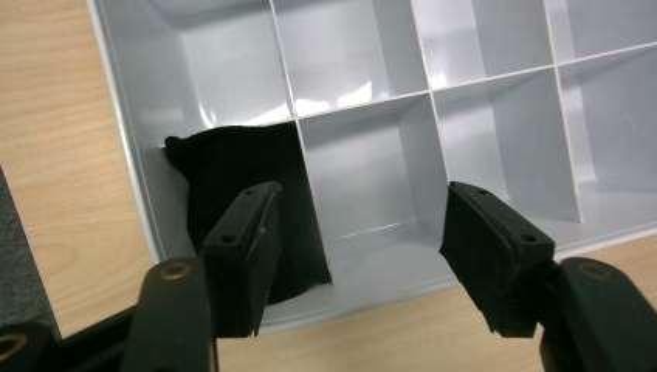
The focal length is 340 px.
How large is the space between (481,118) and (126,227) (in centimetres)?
22.3

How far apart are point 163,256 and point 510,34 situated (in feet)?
0.657

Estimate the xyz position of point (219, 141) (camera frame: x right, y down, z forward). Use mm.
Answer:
(-46, -19, 142)

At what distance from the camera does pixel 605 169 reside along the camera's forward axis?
21.1cm

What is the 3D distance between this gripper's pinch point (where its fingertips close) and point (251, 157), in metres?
0.058

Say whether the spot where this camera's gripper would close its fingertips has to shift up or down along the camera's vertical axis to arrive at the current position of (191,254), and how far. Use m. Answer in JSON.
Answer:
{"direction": "down", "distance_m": 0.022}

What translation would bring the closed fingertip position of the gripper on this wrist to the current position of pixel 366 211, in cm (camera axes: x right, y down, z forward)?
(1.3, 0.8, 9.1)

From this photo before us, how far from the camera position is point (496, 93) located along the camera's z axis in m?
0.202

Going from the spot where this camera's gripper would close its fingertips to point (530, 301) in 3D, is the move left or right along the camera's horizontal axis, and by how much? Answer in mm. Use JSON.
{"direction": "right", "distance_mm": 34}

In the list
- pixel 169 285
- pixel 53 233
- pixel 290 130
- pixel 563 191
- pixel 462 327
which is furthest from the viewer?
pixel 462 327

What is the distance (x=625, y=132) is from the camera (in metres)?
0.194

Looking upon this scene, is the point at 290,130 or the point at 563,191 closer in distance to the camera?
the point at 290,130

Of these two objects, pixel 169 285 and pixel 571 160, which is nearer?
pixel 169 285

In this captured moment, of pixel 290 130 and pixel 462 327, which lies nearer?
pixel 290 130

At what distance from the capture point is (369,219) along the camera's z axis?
205 millimetres

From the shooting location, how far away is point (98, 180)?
190 millimetres

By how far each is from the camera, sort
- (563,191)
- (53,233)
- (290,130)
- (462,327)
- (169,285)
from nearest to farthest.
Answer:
(169,285)
(290,130)
(563,191)
(53,233)
(462,327)

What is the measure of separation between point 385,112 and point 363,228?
70 millimetres

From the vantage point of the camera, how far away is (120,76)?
0.121 metres

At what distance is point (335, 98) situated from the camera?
20.0 centimetres

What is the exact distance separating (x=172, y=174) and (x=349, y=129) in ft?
0.331

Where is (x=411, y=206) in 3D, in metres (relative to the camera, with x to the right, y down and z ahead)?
(0.051, 0.013, 0.207)

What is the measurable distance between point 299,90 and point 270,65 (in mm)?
22

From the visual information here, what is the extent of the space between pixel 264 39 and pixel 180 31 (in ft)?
0.153

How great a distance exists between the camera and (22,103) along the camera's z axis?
184mm

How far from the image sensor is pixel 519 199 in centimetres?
20.2

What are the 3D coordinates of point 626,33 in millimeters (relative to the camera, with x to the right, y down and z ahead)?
(162, -83, 182)
